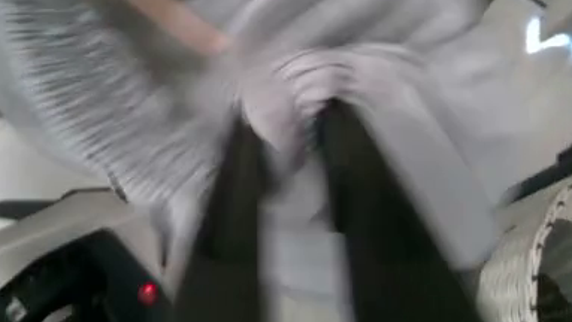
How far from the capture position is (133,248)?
0.791 meters

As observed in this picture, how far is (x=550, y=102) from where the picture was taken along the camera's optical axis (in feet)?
4.257

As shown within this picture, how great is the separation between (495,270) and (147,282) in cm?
52.5

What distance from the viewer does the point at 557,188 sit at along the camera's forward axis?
2.378 feet

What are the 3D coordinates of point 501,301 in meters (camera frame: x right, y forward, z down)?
(0.289, 0.684, 0.189)

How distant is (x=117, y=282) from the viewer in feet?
2.582

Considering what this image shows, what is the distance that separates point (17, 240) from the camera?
2.506ft

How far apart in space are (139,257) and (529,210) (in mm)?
608

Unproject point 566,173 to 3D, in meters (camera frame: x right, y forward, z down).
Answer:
(0.399, 0.714, 0.017)

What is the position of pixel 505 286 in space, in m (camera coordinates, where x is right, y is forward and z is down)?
(0.295, 0.682, 0.169)

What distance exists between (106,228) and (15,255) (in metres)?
0.147

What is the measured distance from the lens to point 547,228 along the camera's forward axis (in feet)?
2.209

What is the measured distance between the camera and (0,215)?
2.632ft

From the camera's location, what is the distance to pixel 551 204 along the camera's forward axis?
694 millimetres

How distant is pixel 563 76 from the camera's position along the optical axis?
132.9 centimetres
